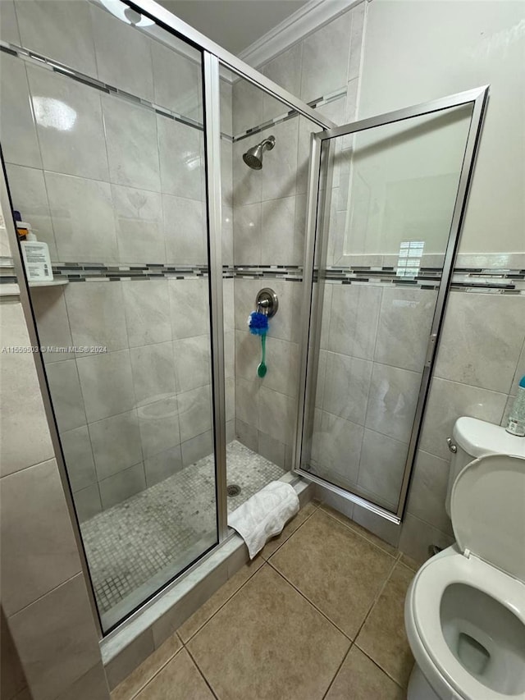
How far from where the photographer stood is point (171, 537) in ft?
4.49

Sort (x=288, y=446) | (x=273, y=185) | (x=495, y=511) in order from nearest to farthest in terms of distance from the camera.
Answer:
(x=495, y=511) → (x=273, y=185) → (x=288, y=446)

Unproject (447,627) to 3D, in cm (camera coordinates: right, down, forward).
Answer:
(61, 92, 95)

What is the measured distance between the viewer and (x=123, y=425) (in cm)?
150

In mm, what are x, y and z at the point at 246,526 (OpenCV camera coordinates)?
(-76, 834, 1356)

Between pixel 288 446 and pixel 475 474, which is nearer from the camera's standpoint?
pixel 475 474

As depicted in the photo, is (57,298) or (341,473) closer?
(57,298)

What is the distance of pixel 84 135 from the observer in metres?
1.14

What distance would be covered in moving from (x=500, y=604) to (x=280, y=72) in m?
2.29

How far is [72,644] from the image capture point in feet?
2.54

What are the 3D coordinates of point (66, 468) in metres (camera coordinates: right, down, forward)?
(-0.53, 0.32, 0.78)

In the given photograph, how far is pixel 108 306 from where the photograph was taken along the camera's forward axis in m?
1.34

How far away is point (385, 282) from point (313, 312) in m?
0.40

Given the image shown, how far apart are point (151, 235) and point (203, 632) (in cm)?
170

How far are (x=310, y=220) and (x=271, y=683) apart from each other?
1824 mm

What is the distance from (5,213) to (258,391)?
1.56 meters

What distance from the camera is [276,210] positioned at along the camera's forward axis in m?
1.56

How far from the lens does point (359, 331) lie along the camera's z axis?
139 centimetres

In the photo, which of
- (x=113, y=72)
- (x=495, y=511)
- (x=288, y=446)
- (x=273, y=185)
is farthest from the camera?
(x=288, y=446)

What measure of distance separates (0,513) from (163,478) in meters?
1.18

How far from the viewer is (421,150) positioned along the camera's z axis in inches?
43.5

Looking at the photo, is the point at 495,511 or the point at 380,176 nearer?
the point at 495,511

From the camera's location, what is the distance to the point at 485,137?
954 millimetres
